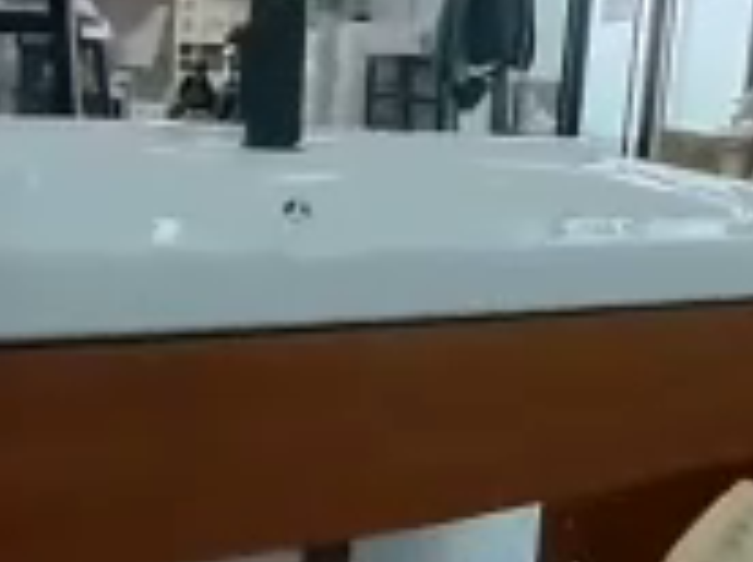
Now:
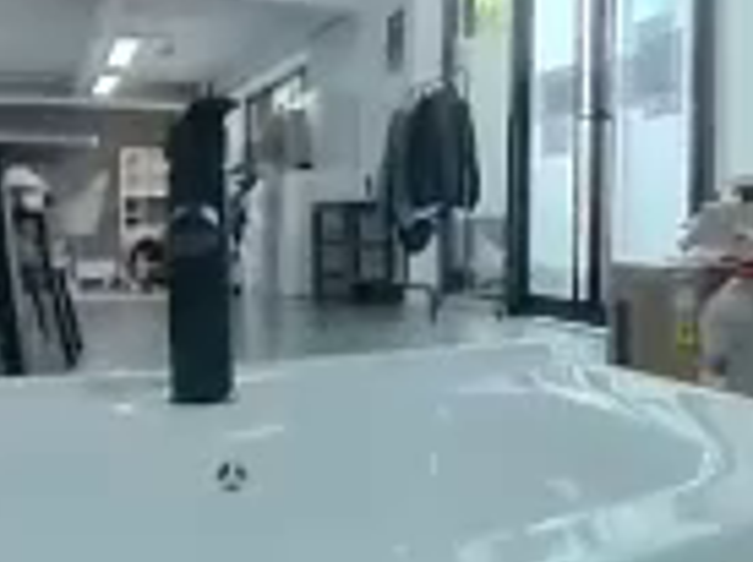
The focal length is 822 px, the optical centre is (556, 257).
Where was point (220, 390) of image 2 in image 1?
[289, 139]
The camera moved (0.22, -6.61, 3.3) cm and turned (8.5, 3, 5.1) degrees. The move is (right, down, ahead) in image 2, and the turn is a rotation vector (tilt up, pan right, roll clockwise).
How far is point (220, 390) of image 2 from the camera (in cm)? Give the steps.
Same point in image 1: (289, 139)
Lens distortion: too large to triangulate
Depth by eye ≈ 50.1 cm
